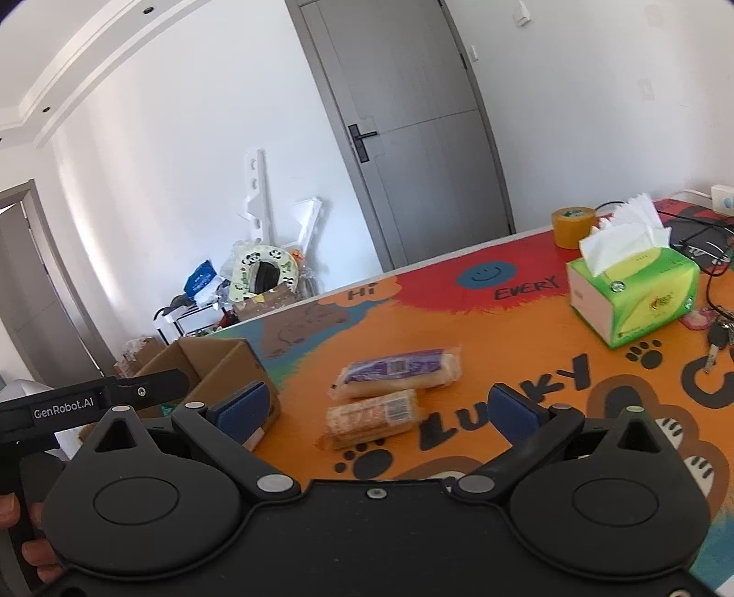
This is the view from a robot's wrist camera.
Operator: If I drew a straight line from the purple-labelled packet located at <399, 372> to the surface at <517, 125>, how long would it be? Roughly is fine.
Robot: 1.5 m
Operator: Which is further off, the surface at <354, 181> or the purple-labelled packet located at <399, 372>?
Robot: The surface at <354, 181> sits farther back.
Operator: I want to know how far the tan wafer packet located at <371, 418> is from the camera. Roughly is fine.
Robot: 0.3 m or so.
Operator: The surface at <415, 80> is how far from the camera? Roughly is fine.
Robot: Maybe 1.6 m.
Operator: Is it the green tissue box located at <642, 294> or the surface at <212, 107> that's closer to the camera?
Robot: I'd say the green tissue box located at <642, 294>.
